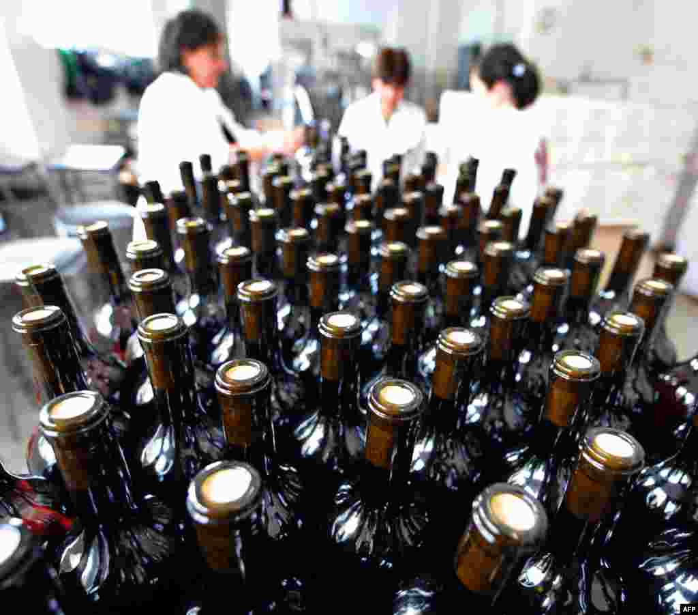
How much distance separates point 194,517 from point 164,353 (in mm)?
165

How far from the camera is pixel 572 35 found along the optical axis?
3.47 m

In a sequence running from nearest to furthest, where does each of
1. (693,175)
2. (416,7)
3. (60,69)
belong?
(693,175)
(60,69)
(416,7)

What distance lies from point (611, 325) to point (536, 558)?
24 cm

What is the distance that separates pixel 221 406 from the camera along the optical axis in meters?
0.36

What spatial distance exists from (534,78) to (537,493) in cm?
169

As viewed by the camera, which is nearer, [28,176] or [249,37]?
[28,176]

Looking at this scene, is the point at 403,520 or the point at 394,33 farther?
the point at 394,33

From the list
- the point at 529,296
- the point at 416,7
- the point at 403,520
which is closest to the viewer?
the point at 403,520

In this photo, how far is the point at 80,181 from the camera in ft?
9.71

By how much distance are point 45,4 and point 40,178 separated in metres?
1.36

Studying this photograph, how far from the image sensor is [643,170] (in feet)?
10.2

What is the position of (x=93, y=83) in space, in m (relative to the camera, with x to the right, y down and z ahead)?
(-2.22, -1.94, 3.99)

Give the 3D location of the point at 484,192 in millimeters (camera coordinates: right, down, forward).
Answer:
(412, -351, 1403)

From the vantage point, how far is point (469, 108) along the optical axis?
6.53 feet

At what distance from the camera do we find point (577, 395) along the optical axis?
389 millimetres

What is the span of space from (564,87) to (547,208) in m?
3.40

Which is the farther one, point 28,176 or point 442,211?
point 28,176

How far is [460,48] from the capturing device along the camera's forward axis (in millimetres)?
4453

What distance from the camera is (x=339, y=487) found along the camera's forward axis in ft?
1.58

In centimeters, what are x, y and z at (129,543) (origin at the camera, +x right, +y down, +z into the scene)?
(-19, 20, 39)

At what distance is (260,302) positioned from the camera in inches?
18.9

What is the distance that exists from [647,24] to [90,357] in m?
4.22
